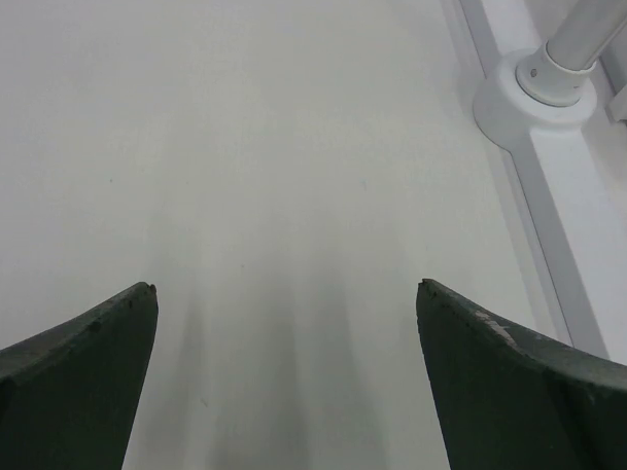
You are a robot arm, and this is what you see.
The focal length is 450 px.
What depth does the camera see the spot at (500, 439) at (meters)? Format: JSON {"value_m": 0.091}
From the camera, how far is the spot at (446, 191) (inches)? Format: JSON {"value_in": 9.3}
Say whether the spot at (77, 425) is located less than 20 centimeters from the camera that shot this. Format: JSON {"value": true}
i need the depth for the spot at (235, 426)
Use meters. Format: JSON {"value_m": 0.175}
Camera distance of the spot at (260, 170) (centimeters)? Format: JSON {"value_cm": 23.3}
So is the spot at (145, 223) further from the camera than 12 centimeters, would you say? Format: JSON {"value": true}
